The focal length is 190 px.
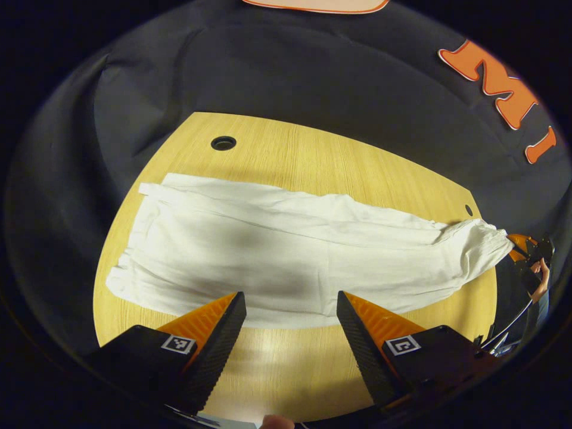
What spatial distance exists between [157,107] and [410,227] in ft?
2.106

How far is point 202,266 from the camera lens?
0.227 m

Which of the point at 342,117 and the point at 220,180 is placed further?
the point at 342,117

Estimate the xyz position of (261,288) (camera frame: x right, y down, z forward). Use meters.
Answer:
(-0.033, 0.110, 0.231)

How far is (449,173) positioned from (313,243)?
0.661 metres

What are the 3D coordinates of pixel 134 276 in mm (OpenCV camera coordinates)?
(-209, 95, 186)

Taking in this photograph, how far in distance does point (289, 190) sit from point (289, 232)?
8.8cm

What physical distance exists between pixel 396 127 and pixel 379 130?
50 mm

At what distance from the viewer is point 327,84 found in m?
0.324

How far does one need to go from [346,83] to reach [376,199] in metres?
0.304

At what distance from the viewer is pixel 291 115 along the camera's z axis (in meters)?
0.425

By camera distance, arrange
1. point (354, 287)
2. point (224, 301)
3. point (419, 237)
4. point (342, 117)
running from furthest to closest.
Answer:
point (342, 117) → point (419, 237) → point (354, 287) → point (224, 301)

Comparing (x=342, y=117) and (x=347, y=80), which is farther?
(x=342, y=117)

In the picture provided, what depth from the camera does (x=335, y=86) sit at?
32.4cm

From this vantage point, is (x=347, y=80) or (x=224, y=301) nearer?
(x=224, y=301)

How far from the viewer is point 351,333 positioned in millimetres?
90

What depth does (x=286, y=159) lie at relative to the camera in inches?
14.65

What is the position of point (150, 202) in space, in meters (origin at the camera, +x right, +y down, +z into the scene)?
(-0.217, -0.023, 0.249)

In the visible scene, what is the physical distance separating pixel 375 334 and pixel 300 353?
0.588ft

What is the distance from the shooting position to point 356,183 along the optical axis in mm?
380

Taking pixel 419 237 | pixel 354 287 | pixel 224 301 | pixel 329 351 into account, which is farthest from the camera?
pixel 419 237

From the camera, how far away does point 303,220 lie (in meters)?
0.296

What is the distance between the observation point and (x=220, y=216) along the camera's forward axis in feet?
0.880
